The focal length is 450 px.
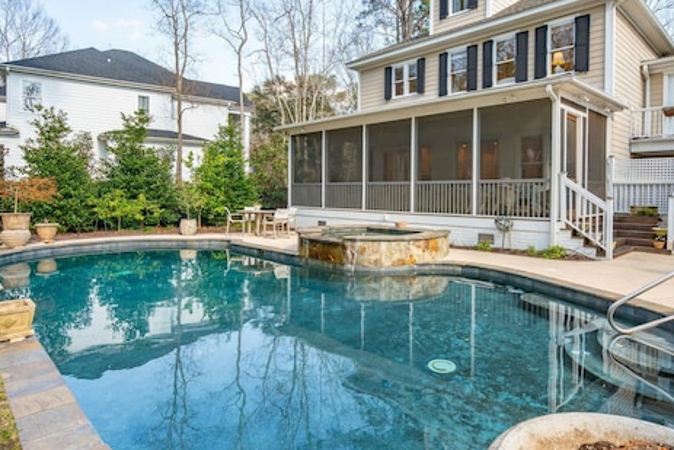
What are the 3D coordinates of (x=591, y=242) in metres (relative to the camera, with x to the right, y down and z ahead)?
(5.11, 0.35, 8.64)

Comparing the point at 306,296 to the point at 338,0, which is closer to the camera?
the point at 306,296

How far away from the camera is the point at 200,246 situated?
12943mm

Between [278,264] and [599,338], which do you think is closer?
[599,338]

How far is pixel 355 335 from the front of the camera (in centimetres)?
527

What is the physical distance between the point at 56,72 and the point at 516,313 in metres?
21.0

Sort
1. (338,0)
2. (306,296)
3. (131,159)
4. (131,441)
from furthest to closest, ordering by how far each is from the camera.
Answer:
(338,0)
(131,159)
(306,296)
(131,441)

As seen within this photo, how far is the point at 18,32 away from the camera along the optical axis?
27.5 meters

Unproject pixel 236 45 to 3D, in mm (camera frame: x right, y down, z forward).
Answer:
(-4682, -8498, 21997)

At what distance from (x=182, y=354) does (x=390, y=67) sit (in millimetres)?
13500

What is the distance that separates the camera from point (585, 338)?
4.75 m

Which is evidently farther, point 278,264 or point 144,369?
point 278,264

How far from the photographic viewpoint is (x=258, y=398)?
383 cm

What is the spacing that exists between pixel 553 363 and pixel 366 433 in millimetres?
2113

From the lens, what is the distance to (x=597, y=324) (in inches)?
203

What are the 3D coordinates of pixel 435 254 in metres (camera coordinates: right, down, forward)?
(2.02, 0.59, 8.98)

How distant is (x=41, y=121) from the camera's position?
64.0ft

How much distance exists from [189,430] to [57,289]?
614 centimetres

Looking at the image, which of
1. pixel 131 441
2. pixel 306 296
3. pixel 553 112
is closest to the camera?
pixel 131 441

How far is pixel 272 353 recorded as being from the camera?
487 centimetres

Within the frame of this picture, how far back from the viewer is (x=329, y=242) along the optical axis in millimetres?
9155

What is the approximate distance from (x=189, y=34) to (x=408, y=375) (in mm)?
20308

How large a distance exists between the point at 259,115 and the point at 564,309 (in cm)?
2248
